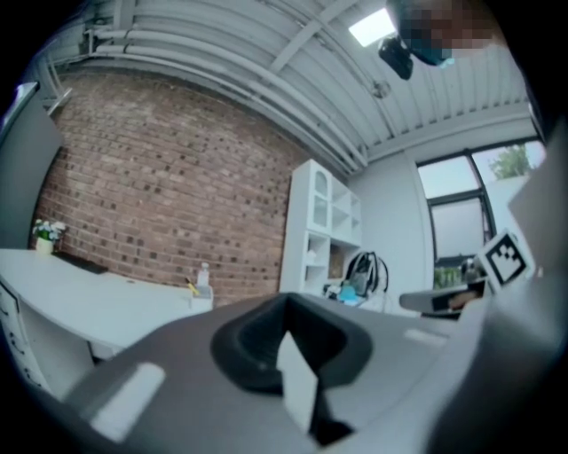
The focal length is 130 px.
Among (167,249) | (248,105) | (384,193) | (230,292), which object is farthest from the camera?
(384,193)

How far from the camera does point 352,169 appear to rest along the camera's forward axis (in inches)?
78.00

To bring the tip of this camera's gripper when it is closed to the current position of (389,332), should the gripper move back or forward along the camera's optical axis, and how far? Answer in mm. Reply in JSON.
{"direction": "back", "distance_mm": 70}

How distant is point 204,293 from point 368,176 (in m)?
2.393

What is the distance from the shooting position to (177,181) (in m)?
0.738

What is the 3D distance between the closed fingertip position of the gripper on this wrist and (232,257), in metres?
0.909

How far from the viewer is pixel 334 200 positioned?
1558mm

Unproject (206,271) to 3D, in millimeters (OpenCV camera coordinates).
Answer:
(-478, 272, 726)

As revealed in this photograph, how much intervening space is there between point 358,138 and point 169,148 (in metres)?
2.423

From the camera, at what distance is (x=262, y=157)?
46.26 inches

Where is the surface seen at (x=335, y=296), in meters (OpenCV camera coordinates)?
(0.321, 0.436, 0.755)

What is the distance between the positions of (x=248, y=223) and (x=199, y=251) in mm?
414

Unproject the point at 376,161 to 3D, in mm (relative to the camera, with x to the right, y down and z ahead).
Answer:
(1451, -1038, 1744)

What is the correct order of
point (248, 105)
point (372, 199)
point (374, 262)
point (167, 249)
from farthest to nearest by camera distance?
point (372, 199), point (248, 105), point (374, 262), point (167, 249)

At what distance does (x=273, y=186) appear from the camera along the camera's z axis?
1.214 m

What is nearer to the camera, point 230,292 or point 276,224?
point 230,292

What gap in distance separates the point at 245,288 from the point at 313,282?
1.870ft

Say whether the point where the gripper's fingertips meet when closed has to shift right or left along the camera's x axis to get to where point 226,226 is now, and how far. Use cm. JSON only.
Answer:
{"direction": "left", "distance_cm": 42.7}

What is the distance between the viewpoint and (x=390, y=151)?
1.526 m

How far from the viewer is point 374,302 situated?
0.828m

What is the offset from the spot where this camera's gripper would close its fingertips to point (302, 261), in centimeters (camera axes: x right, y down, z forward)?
(11.4, 18.5, 80.7)

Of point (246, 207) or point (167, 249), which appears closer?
point (167, 249)

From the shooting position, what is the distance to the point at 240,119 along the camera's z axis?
3.508ft

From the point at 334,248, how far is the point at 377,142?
1.936 m

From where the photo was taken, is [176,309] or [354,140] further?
[354,140]

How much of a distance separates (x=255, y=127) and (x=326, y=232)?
4.110ft

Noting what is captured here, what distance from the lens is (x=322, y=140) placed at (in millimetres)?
1615
